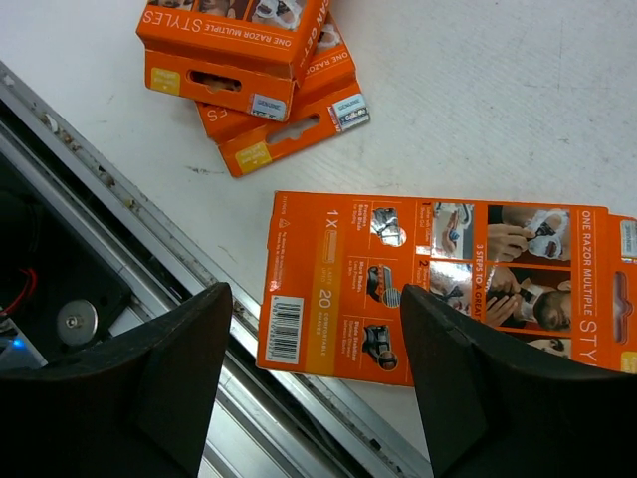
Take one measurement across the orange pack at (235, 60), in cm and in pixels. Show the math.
Physical size ≈ 10.1 cm
Edge pixels: (145, 60), (309, 60)
Size in pixels = 309 - 145 = 164 px
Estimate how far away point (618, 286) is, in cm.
19.5
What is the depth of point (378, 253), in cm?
20.8
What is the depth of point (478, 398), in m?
0.07
